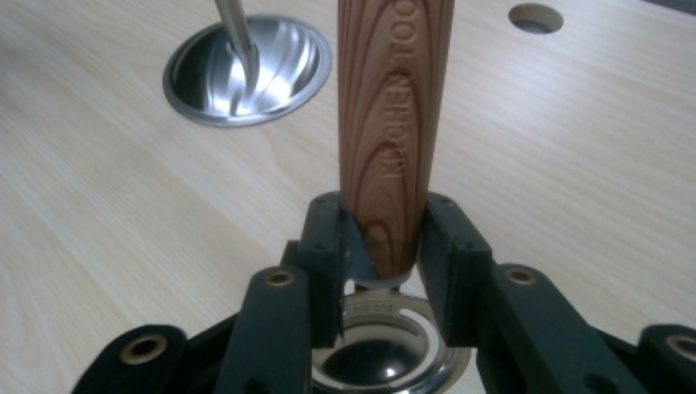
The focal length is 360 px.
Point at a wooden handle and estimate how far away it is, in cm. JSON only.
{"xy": [393, 30], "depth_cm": 7.3}
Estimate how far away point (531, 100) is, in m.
0.282
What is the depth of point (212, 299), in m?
0.212
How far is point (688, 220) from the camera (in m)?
0.225
